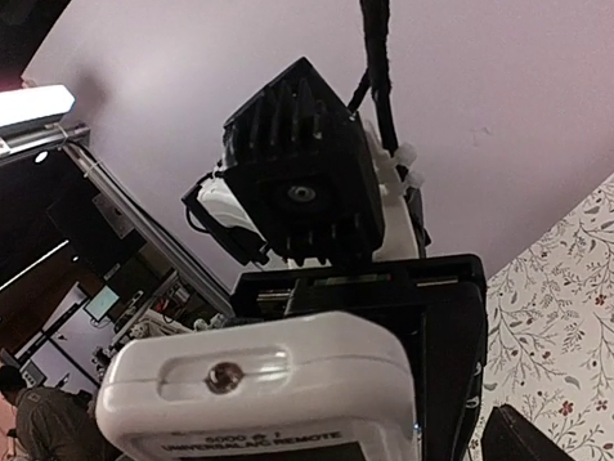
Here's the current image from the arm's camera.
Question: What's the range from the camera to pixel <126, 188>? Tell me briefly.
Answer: 81.6 cm.

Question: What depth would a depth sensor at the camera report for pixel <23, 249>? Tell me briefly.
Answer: Close to 442.6 cm.

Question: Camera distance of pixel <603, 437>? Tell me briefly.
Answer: Looks like 34.8 cm.

